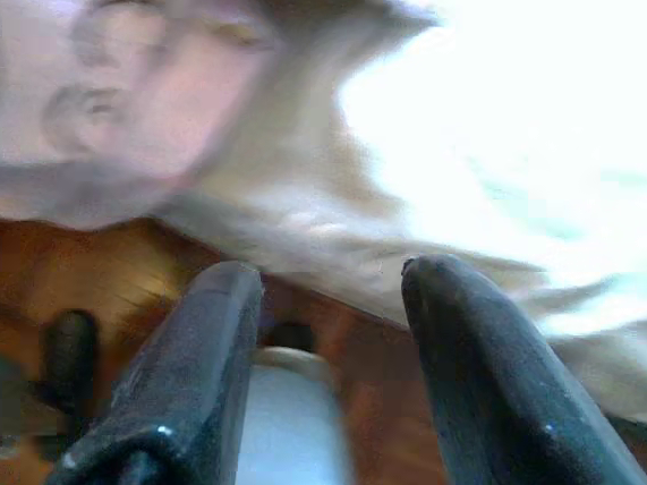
- what depth is the point at (124, 66) at
Round it. Tell me briefly.
- Roughly 21 cm from the viewpoint.
- Tell me if the point at (136, 113) is farther away than the point at (227, 369).
- Yep
- Using depth, how far is the point at (240, 189) from the point at (136, 113)? Round it. Tell me briefly.
- It's about 7 cm.
